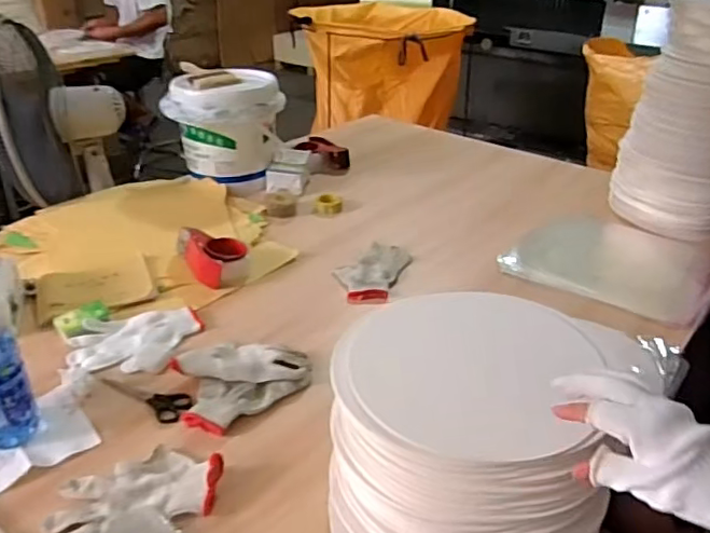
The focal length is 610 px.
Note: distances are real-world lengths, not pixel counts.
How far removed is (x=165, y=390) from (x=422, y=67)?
197.7cm

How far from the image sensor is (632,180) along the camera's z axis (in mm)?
1286

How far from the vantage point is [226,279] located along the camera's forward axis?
109.5cm

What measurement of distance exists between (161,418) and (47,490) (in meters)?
0.148

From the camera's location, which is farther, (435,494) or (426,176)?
(426,176)

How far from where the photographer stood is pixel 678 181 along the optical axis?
3.931 ft

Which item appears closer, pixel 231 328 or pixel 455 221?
pixel 231 328

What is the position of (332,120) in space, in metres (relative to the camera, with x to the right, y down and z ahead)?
(-0.092, -0.615, 2.510)

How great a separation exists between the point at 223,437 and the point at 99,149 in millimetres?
925

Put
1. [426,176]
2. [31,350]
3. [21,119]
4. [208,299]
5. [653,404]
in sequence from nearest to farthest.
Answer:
[653,404], [31,350], [208,299], [21,119], [426,176]

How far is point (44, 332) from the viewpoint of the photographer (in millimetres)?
955

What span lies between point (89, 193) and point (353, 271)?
2.348 ft

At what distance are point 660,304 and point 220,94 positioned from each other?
0.985 metres

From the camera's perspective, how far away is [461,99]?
8.651 feet

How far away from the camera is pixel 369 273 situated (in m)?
1.111

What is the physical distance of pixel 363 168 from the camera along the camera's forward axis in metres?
1.569

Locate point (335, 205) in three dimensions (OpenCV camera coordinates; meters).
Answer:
(-0.042, -0.139, 1.355)

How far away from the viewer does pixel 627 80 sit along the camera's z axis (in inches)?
83.56

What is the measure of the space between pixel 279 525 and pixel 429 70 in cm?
217.2

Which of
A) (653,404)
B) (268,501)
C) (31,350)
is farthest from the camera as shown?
(31,350)

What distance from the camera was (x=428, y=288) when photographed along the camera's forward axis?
3.519ft

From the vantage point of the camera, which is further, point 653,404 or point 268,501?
point 268,501

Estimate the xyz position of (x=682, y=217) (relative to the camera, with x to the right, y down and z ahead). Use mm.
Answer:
(666, -102, 1210)
